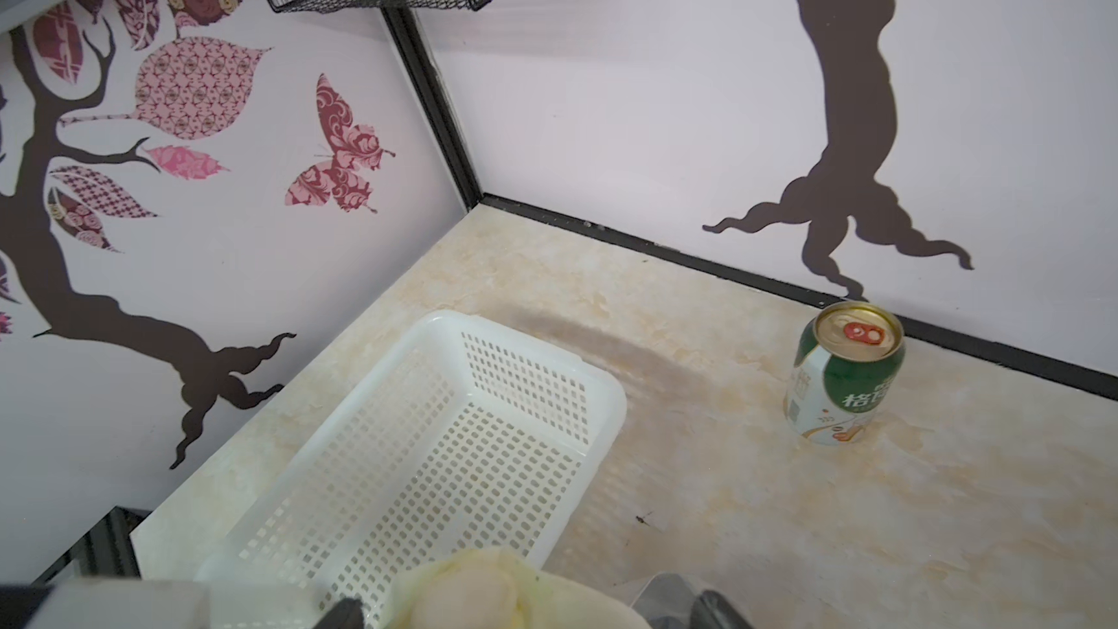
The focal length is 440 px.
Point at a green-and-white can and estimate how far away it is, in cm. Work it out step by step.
Position in the image: (850, 354)
Opposite edges: (807, 438), (873, 305)
Apparent size = √((873 − 807)² + (438 − 305)²) = 148 px
True size ≈ 11.4 cm
Depth = focal length × true size ÷ apparent size = 440 × 11.4 ÷ 148 = 33.9 cm
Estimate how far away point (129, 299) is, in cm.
55.4
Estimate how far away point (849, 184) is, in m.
0.420
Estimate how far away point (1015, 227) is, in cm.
36.0
